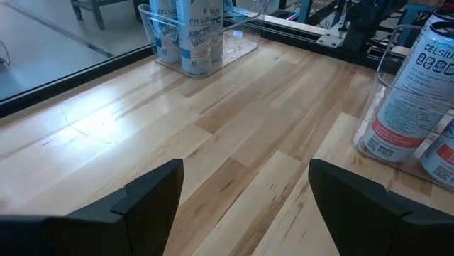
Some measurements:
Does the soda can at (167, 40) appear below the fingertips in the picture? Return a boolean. False.
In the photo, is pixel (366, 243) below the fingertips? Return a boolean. True.
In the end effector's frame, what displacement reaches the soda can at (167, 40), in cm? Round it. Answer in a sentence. Move the gripper 13 cm left, 7 cm up and 39 cm forward.
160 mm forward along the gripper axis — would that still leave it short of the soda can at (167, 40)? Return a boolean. true
